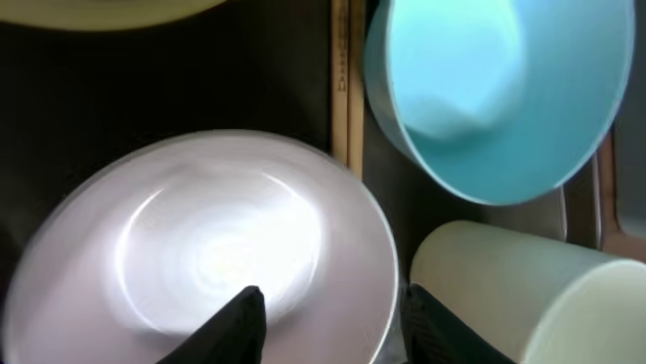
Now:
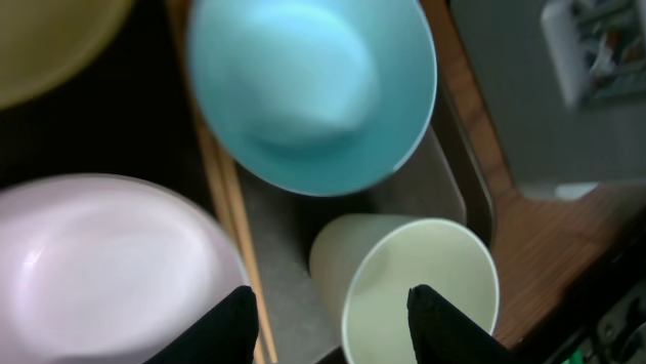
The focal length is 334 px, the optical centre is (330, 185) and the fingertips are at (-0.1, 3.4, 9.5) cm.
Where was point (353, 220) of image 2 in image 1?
[471, 229]
